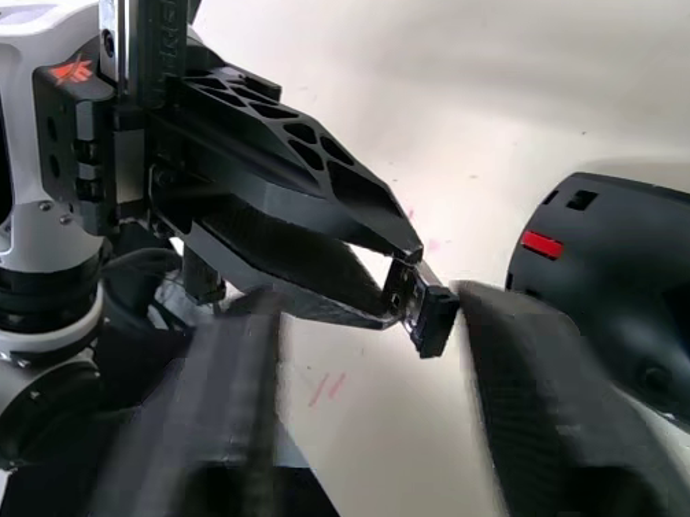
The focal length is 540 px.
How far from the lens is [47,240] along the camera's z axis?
8.40 inches

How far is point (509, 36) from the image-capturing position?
236mm

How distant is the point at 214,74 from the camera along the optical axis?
0.434 feet

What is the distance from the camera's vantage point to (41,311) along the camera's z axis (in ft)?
0.787

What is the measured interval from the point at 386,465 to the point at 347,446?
2.8 cm

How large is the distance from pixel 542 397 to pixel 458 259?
0.167m

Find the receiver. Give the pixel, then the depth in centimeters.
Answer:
[635, 301], 14.7 centimeters

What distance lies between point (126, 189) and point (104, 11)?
0.132 ft

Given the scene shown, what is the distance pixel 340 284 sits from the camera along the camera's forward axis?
0.113m

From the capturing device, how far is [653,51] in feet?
0.610

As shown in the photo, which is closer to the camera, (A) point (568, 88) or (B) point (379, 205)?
(B) point (379, 205)

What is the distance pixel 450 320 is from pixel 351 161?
3.8cm

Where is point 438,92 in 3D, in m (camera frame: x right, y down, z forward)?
(0.045, -0.081, 0.262)

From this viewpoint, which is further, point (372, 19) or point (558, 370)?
point (372, 19)

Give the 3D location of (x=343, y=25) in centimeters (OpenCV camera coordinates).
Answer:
(-0.1, -14.9, 34.0)

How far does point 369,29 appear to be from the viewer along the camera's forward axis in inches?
12.54

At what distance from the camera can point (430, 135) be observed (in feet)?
0.850

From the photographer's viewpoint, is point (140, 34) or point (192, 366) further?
point (140, 34)
